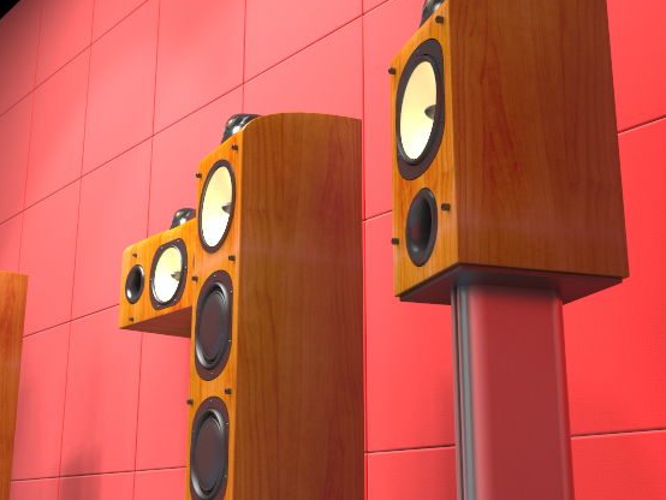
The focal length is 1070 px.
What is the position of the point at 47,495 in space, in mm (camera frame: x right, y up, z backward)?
(-914, -786, -3400)

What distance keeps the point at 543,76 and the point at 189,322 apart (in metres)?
1.45

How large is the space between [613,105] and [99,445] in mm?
2217

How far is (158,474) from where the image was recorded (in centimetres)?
287

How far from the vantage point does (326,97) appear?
2536mm

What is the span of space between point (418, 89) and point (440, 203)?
0.67 feet

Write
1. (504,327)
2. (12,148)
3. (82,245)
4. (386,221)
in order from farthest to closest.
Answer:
(12,148) > (82,245) > (386,221) > (504,327)

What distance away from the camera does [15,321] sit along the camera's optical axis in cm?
297

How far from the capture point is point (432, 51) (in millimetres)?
1380

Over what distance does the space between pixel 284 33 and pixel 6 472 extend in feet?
4.59

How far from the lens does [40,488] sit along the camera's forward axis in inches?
136

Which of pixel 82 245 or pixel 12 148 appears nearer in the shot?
pixel 82 245

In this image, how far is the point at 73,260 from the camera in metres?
3.54

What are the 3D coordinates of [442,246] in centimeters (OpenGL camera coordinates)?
(13, 0, -130)

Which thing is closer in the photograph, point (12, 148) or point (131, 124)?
point (131, 124)

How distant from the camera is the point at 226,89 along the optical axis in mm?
2921

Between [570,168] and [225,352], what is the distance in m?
0.65

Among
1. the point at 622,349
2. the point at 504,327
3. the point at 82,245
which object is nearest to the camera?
the point at 504,327

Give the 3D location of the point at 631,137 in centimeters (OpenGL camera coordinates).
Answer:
(50, 19, -182)

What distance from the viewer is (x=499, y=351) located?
4.34 ft

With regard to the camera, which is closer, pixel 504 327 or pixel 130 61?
pixel 504 327

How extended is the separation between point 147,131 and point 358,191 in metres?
1.57

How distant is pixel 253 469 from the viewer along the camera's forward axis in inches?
64.4
